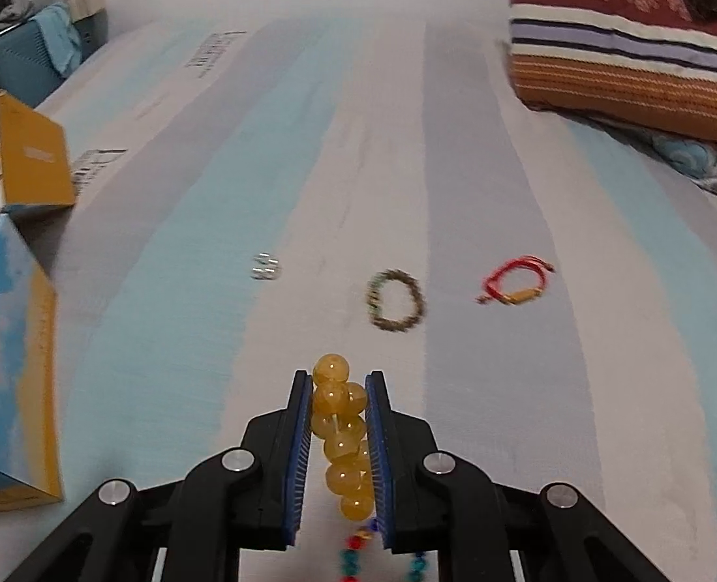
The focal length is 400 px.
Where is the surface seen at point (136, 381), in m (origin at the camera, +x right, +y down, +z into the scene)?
(-0.184, 0.077, 0.293)

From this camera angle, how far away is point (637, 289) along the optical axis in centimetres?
37.8

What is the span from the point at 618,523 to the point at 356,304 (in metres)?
0.295

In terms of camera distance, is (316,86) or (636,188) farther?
(316,86)

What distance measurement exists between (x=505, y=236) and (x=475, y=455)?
252 millimetres

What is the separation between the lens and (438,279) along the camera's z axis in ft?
1.239

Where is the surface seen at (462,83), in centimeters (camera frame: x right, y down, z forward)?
(21.8, -42.5, 73.0)

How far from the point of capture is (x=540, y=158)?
1.845ft

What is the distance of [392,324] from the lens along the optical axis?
13.31 inches

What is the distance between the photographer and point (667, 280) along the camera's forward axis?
38.7 centimetres

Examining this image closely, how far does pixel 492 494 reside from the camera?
0.065 metres

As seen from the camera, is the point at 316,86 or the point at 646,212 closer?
the point at 646,212

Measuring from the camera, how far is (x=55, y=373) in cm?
29.1

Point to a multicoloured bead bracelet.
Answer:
(385, 576)

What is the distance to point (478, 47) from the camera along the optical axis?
2.777 feet

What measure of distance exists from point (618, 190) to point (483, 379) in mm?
434

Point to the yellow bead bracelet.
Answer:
(342, 436)

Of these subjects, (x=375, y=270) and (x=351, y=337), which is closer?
(x=351, y=337)

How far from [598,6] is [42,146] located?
3.125ft
